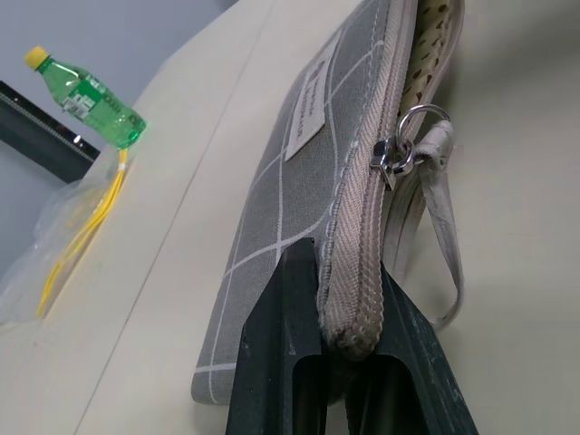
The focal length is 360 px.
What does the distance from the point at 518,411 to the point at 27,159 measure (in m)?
1.080

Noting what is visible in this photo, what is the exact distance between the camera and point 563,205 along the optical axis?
105mm

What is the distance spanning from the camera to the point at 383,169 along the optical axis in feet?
0.256

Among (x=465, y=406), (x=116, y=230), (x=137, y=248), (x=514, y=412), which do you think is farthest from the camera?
(x=116, y=230)

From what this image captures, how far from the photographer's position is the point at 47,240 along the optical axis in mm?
473

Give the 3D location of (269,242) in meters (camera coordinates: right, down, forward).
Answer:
(-0.008, 0.009, 0.137)

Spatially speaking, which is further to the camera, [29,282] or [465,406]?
[29,282]

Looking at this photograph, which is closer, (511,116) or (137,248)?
(511,116)

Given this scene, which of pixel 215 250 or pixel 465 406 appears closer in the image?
pixel 465 406

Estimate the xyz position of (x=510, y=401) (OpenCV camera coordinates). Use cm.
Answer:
(5.4, 4.5, 8.7)

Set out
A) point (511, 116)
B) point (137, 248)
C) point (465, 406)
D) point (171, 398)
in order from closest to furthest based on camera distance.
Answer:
point (465, 406) < point (511, 116) < point (171, 398) < point (137, 248)

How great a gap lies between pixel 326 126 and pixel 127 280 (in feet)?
0.727

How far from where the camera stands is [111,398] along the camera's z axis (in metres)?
0.201

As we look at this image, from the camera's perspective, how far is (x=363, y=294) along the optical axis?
6.2 cm

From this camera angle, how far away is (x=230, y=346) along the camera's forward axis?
133mm

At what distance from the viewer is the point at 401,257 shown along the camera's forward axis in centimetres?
11.4

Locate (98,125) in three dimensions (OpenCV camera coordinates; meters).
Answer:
(-0.274, -0.134, 0.503)

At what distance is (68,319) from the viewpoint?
308 millimetres

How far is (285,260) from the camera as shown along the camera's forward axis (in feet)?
0.261

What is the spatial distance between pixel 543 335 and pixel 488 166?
6.3 centimetres

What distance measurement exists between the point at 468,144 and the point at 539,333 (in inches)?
3.07

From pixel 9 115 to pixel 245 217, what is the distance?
0.876 meters

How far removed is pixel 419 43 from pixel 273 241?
0.284 ft
